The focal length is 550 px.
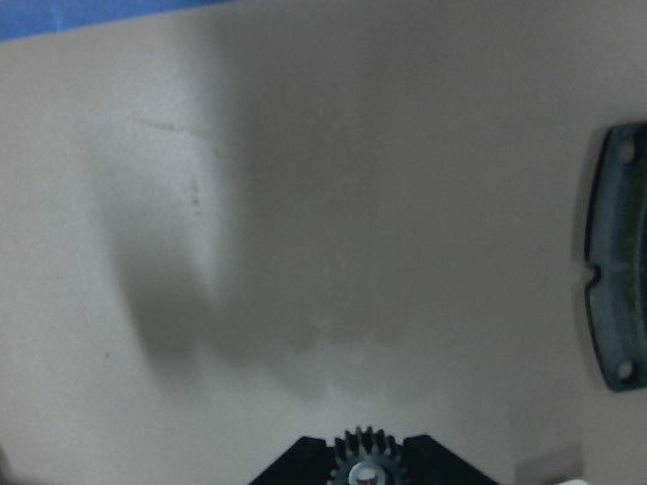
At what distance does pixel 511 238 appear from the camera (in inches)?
6.81

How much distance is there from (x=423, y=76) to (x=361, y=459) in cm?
10.5

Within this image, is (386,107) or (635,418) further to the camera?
(635,418)

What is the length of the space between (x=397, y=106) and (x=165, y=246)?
3.13 inches

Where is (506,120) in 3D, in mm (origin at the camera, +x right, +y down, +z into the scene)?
(54, -36, 163)

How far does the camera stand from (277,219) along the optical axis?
0.165 m

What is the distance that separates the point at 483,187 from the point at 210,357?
0.330 feet

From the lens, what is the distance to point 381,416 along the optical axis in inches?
7.34

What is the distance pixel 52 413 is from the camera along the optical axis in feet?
0.579

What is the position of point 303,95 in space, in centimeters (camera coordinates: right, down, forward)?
(-0.6, -4.1, 15.6)

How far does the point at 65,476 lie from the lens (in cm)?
18.3

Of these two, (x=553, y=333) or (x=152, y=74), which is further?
(x=553, y=333)

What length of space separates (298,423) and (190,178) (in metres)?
0.089

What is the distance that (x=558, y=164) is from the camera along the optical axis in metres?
0.168

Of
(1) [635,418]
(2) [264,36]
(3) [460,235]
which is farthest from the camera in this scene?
(1) [635,418]

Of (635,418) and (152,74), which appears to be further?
(635,418)

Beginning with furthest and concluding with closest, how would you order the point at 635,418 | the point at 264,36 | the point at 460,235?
the point at 635,418 > the point at 460,235 > the point at 264,36

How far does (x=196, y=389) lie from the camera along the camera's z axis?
178 millimetres

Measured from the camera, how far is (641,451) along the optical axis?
0.655 feet

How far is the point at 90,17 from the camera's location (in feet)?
0.481

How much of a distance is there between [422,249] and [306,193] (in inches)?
1.58

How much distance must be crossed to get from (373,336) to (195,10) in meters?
0.109

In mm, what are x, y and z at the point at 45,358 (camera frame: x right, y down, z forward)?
(-87, 37, 171)
